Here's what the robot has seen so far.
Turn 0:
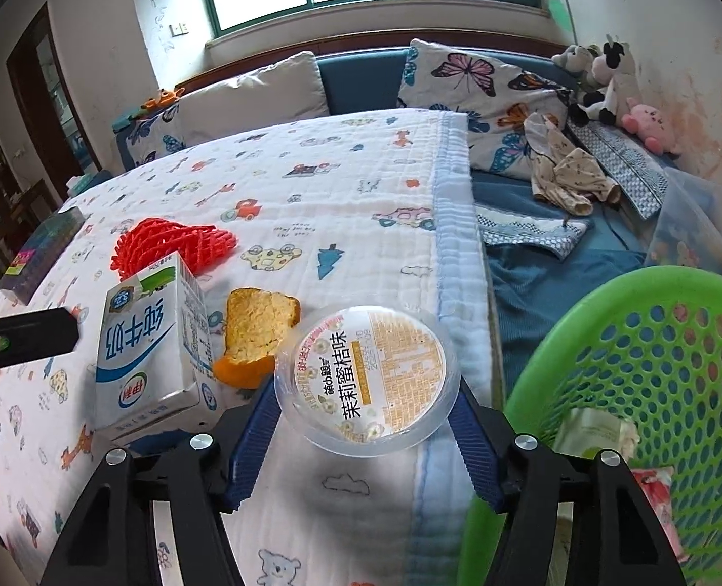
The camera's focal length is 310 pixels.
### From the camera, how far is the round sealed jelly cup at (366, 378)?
4.4 inches

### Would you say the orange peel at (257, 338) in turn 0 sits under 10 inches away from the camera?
Yes

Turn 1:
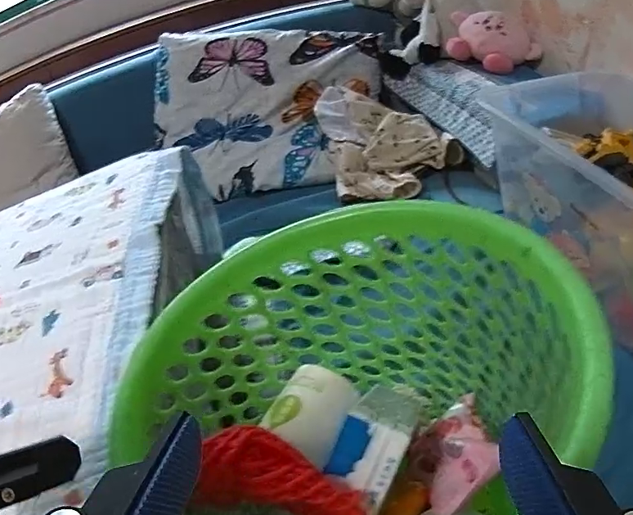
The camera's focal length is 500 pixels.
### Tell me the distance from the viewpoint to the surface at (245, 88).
47.6 inches

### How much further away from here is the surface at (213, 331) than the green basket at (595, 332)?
5.3 inches

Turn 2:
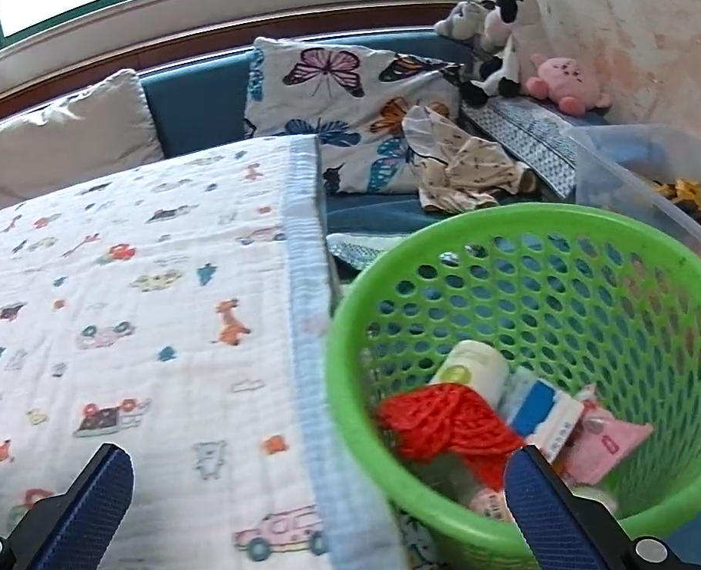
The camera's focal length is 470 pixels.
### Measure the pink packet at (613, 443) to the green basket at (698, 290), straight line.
5.0 inches

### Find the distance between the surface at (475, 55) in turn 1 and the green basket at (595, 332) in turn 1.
39.7 inches

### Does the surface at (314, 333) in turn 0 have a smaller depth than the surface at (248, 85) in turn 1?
Yes

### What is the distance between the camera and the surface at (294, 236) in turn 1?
13.9 inches

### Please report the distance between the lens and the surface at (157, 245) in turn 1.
18.0 inches

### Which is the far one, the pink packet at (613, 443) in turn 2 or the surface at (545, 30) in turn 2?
The surface at (545, 30) in turn 2

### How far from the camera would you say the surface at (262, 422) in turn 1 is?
13.6 inches

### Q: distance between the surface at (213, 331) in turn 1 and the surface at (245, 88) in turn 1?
39.1 inches

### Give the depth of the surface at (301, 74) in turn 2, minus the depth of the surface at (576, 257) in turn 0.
24.4 inches

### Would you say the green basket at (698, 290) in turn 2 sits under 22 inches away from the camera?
Yes

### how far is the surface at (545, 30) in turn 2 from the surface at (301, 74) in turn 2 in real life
28.4 inches

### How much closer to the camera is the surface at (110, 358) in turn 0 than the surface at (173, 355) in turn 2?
7.3 inches

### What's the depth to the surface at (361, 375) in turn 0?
4.5 inches

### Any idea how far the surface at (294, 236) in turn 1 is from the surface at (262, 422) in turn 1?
5.3 inches

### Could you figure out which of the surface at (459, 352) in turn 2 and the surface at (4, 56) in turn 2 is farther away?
The surface at (4, 56) in turn 2

